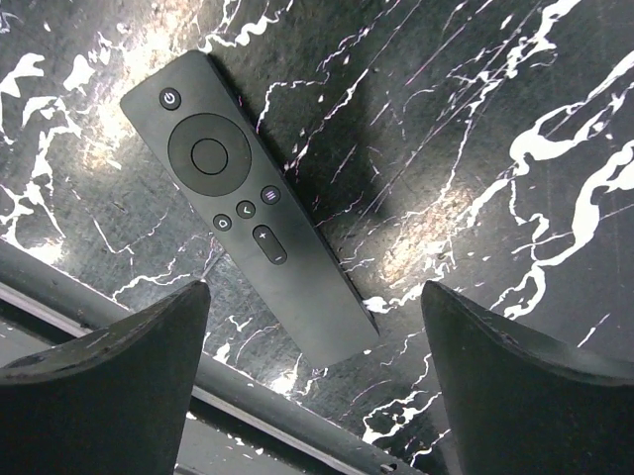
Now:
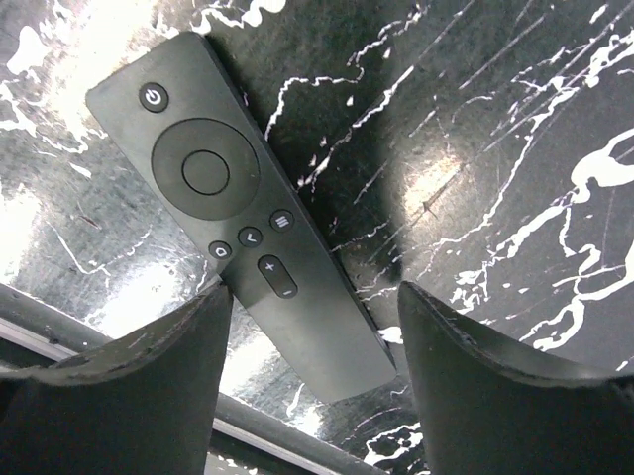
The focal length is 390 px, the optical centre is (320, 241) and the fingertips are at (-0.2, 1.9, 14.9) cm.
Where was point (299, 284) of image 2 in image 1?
[288, 252]
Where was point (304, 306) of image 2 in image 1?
[294, 272]
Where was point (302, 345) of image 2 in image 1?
[295, 310]
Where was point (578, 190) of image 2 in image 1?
[517, 164]
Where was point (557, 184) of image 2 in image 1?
[499, 160]
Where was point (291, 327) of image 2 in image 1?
[284, 291]
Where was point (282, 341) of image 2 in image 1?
[277, 306]
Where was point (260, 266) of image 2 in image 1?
[254, 235]
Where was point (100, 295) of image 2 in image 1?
[125, 272]
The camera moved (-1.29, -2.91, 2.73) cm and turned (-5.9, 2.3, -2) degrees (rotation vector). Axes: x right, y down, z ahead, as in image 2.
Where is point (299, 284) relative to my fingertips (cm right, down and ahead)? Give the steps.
Match in image 1: (288, 252)
Lens distortion: small
Corrected for the turn = (288, 252) rotated by (5.9, -2.3, 2) degrees = (272, 210)
Disparity in y = 210 - 284 = -74 px
Pixels from centre = 210 - 241 = -31 px
Depth = (focal length * move down - pixels from centre * move ahead) / disparity = (390 * (-2.91) - (-31) * 2.73) / (-74) = (-1134.9 - (-84.63)) / (-74) = -1050.27 / (-74) = 14.2 cm
Right of the camera = (x - centre x) * depth / focal length = (299 - 320) * 14.2 / 390 = -0.8 cm
Down from the camera = (y - centre y) * depth / focal length = (284 - 241) * 14.2 / 390 = 1.6 cm
From the fingertips = (right, down, depth) - fingertips = (-0.8, 1.6, 14.2) - (-0.2, 1.9, 14.9) = (-0.6, -0.3, -0.7) cm
Between the fingers? yes
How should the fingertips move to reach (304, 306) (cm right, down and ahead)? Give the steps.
Match in image 1: (294, 272)
Lens distortion: small
Corrected for the turn = (294, 272) rotated by (5.9, -2.3, 2) degrees = (278, 231)
Disparity in y = 231 - 306 = -75 px
Pixels from centre = 231 - 241 = -10 px
Depth = (focal length * move down - pixels from centre * move ahead) / disparity = (390 * (-2.91) - (-10) * 2.73) / (-75) = (-1134.9 - (-27.3)) / (-75) = -1107.6 / (-75) = 14.8 cm
Right of the camera = (x - centre x) * depth / focal length = (304 - 320) * 14.8 / 390 = -0.6 cm
Down from the camera = (y - centre y) * depth / focal length = (306 - 241) * 14.8 / 390 = 2.5 cm
From the fingertips = (right, down, depth) - fingertips = (-0.6, 2.5, 14.8) - (-0.2, 1.9, 14.9) = (-0.4, 0.6, -0.1) cm
Between the fingers? yes
